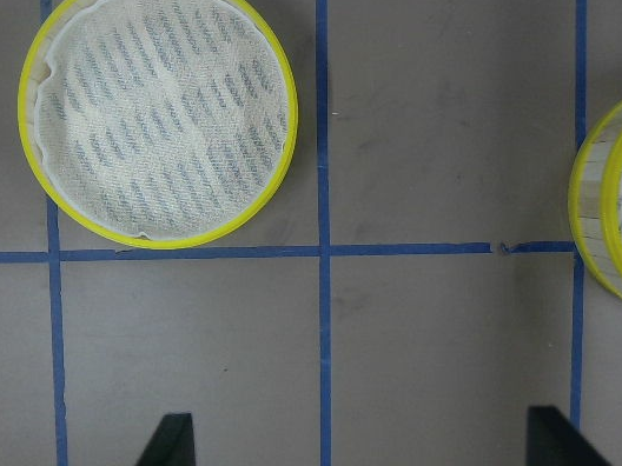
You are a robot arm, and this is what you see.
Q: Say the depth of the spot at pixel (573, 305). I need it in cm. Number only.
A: 51.0
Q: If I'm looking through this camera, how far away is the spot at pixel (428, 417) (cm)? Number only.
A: 51.5
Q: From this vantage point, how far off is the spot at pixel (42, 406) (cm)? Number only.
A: 50.6
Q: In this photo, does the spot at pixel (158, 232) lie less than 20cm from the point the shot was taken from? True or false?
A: False.
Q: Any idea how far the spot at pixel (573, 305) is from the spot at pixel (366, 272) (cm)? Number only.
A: 19.8
